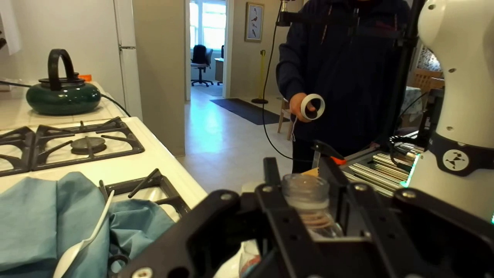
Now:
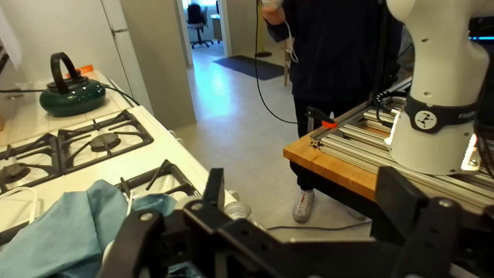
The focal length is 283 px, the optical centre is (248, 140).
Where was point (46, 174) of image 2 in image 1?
[11, 167]
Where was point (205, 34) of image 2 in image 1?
[206, 74]
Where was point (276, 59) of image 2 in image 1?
[272, 107]
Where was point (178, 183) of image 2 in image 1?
[166, 197]
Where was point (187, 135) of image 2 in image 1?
hidden
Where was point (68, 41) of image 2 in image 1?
[73, 45]
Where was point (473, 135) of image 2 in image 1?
out of view
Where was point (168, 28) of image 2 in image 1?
[174, 58]
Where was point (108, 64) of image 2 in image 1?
[108, 78]
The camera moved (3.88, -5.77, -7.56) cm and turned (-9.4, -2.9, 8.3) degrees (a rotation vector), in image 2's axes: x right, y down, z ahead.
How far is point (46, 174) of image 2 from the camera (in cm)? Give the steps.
In image 1: (11, 167)
Lens distortion: small
Without the rotation = (11, 167) rotated by (9.4, 2.9, -8.3) degrees = (40, 152)
Parallax in y = 152 − 174 = -22 px
Pixels from centre = 152 − 140 = 12 px
Depth = (focal length × move down − pixels from centre × move ahead) ÷ parallax = (283 × (-5.77) − 12 × (-7.56)) ÷ (-22) = (-1632.91 − (-90.72)) ÷ (-22) = -1542.19 ÷ (-22) = 70.1 cm
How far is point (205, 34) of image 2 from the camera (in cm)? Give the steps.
In image 1: (206, 74)
Lens distortion: small
Without the rotation = (206, 74) rotated by (9.4, 2.9, -8.3) degrees = (206, 30)
Parallax in y = 30 − 34 = -4 px, too small to triangulate
Depth ≈ 621.3 cm
